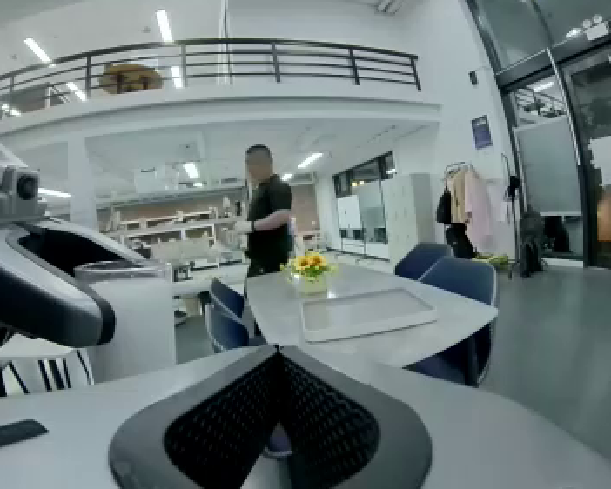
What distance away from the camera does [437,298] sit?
87.6 centimetres

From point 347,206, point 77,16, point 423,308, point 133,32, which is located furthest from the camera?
point 347,206

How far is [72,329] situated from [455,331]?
74.9 centimetres

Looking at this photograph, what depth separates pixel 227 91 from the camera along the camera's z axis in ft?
9.191

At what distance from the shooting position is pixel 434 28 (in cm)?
344.9

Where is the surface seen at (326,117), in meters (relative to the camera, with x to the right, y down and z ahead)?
(0.312, -1.735, 3.356)

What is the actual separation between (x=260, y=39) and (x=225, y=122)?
58.78 inches

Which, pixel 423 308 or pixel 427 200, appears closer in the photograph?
pixel 423 308

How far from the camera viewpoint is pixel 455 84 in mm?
3501

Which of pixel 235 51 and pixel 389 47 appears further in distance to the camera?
pixel 389 47

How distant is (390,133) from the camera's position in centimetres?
495.4

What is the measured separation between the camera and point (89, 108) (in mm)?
2258

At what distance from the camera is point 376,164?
6095mm

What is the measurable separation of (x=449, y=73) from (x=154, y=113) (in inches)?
176.56

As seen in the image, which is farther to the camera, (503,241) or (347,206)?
(347,206)

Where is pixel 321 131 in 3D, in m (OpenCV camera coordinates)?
(0.309, -2.031, 4.471)

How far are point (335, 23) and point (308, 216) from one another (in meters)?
4.915

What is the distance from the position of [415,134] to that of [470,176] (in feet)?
5.643

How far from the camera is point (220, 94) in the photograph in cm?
277.5

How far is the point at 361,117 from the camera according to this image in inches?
139.14

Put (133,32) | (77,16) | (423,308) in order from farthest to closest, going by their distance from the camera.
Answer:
(133,32), (77,16), (423,308)

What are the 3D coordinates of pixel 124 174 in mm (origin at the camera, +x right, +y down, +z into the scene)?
(-3274, -1218, 3995)

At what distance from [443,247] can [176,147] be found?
14.002ft
